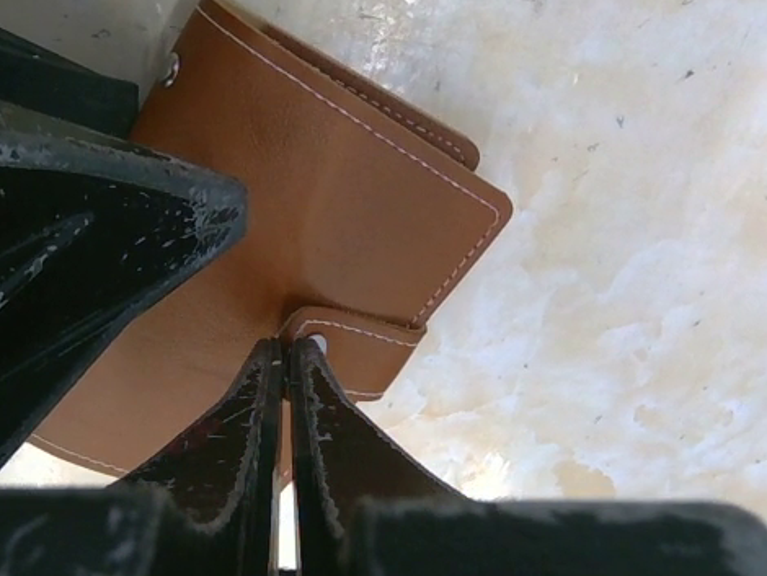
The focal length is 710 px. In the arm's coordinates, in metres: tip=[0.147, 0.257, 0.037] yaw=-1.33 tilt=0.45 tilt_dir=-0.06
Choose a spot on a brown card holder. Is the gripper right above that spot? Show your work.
Brown card holder: at (376, 211)
Where the gripper would land: (274, 291)
Gap right in the image ~ 0.019 m
Gap up in the image ~ 0.028 m
Image right, in the arm's axes = (cos(yaw), sin(yaw)) = (cos(-1.33), sin(-1.33)) = (0.238, -0.971)
Image up, in the arm's axes = (-sin(yaw), cos(yaw)) = (0.971, 0.238)
Move = gap right * image right + gap up * image up = 0.019 * (0.238, -0.971) + 0.028 * (0.971, 0.238) = (0.032, -0.012) m
Goal = tip + move = (0.147, 0.257) + (0.032, -0.012) = (0.179, 0.245) m
Distance to move = sqrt(0.032**2 + (-0.012)**2) = 0.034 m
Lined up (within 0.02 m)? 0.034 >= 0.02, so no
